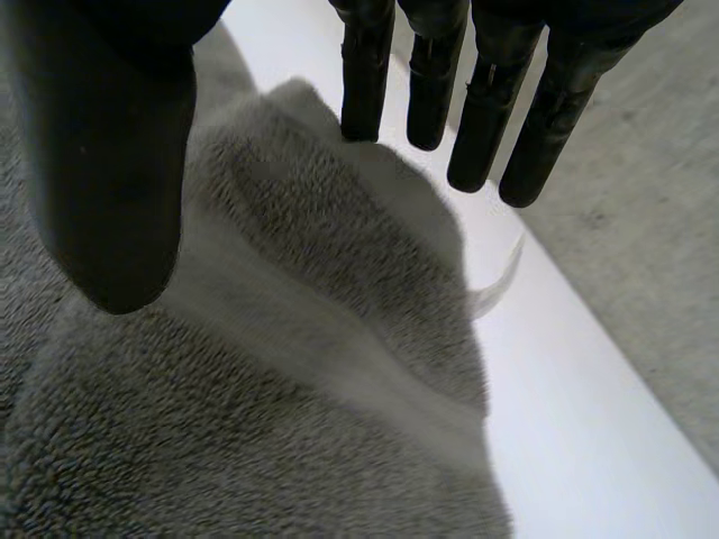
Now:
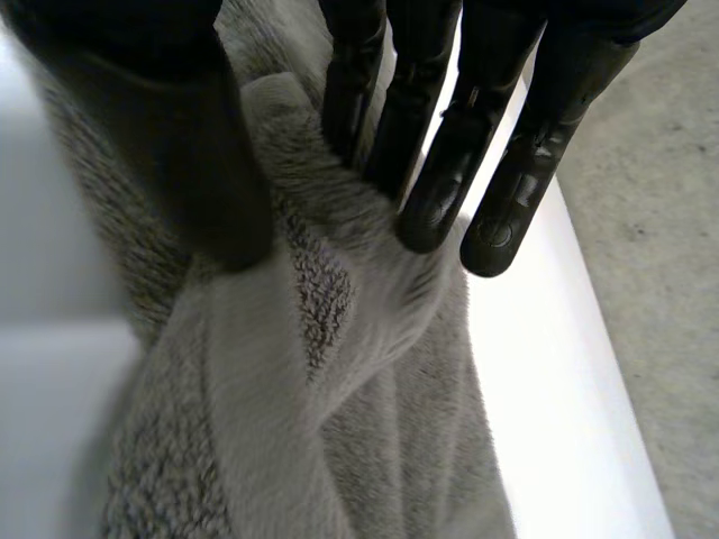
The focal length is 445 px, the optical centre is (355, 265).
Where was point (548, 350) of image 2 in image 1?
[529, 385]
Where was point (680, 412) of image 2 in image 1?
[715, 398]
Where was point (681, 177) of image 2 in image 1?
[618, 151]
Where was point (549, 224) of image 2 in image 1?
[498, 240]
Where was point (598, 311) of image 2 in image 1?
[586, 313]
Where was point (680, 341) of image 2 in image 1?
[684, 320]
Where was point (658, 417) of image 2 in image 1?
[694, 409]
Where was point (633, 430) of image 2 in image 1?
[670, 433]
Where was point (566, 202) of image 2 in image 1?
[516, 209]
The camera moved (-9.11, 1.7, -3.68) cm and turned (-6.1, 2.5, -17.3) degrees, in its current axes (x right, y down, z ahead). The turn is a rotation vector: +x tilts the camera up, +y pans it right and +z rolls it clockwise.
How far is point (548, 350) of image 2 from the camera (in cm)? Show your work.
In image 1: (529, 385)
Lens distortion: small
Without the rotation = (529, 385) rotated by (6.1, -2.5, 17.3) degrees = (468, 376)
Parallax in x = 468 - 548 = -80 px
Pixels from centre = 468 - 355 = 113 px
Depth = (focal length · move right - pixels from centre · move ahead) / parallax = (445 · (-9.11) - 113 · (-3.68)) / (-80) = (-4053.95 - (-415.84)) / (-80) = -3638.11 / (-80) = 45.5 cm
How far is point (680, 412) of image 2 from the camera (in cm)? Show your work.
In image 1: (715, 398)
Lens distortion: small
Without the rotation = (715, 398) rotated by (6.1, -2.5, 17.3) degrees = (627, 436)
Parallax in x = 627 - 680 = -53 px
Pixels from centre = 627 - 355 = 272 px
Depth = (focal length · move right - pixels from centre · move ahead) / parallax = (445 · (-9.11) - 272 · (-3.68)) / (-53) = (-4053.95 - (-1000.96)) / (-53) = -3052.99 / (-53) = 57.6 cm
